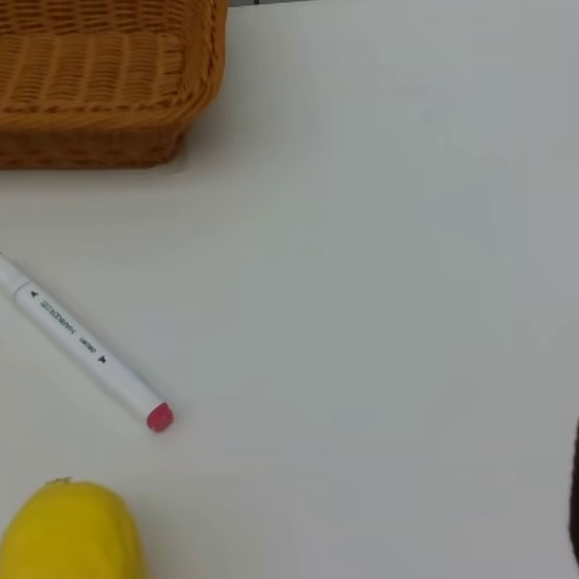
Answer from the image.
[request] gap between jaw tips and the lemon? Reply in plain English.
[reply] About 24.2 cm from the lemon.
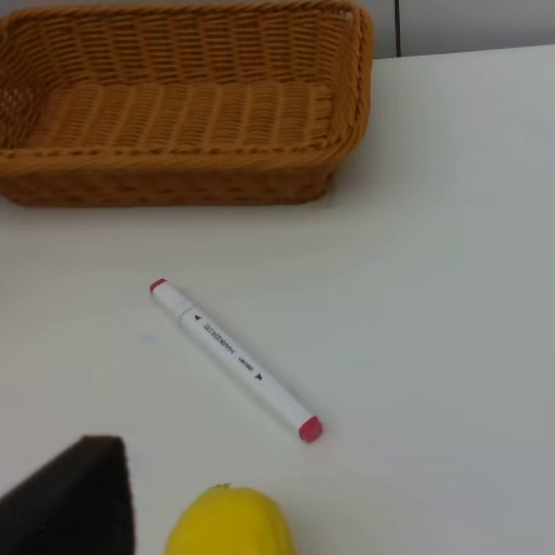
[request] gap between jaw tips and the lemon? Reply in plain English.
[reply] About 24.0 cm from the lemon.
